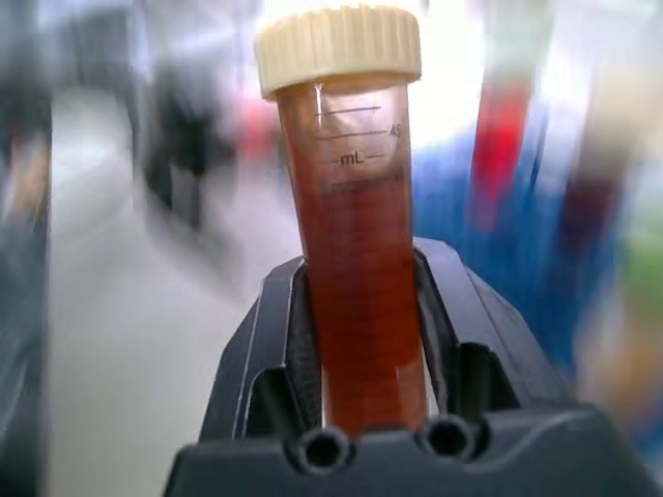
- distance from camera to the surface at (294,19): 68 mm
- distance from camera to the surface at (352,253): 79 mm
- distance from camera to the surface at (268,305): 77 mm
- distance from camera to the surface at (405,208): 81 mm
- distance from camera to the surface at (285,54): 69 mm
